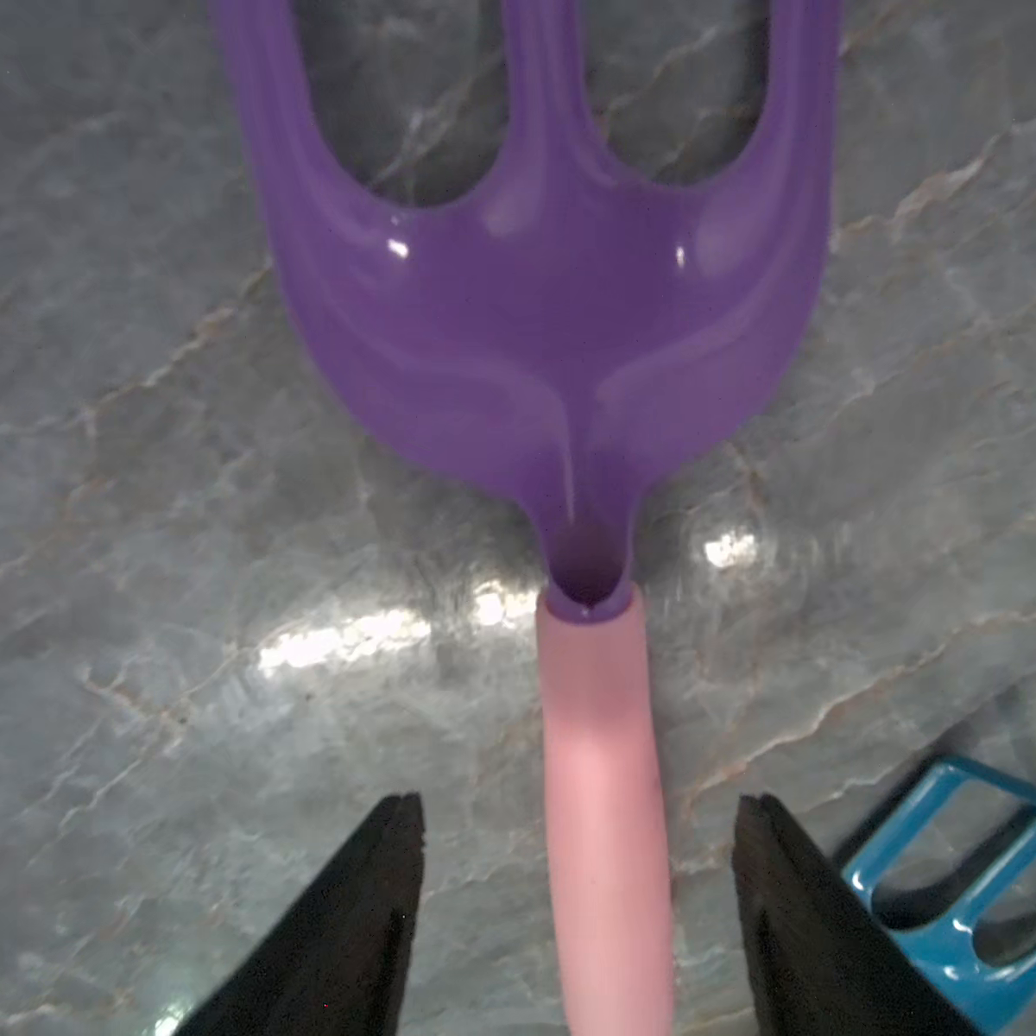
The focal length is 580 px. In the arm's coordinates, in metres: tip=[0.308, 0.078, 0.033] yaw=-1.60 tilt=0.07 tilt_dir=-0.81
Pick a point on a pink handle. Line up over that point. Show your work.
Pink handle: at (603, 795)
Where the gripper would land: (575, 817)
Gap right in the image ≈ 0.005 m
Gap up in the image ≈ 0.005 m
Image right, in the arm's axes = (cos(yaw), sin(yaw)) = (cos(-1.60), sin(-1.60)) = (-0.029, -1.000)
Image up, in the arm's axes = (-sin(yaw), cos(yaw)) = (1.000, -0.029)
Move = gap right · image right + gap up · image up = 0.005 · (-0.029, -1.000) + 0.005 · (1.000, -0.029) = (0.005, -0.005) m
Target = tip + move = (0.308, 0.078) + (0.005, -0.005) = (0.313, 0.073) m
Distance to move = √(0.005² + (-0.005)²) = 0.007 m
Lined up already (within 0.02 m)? 0.007 < 0.02, so yes
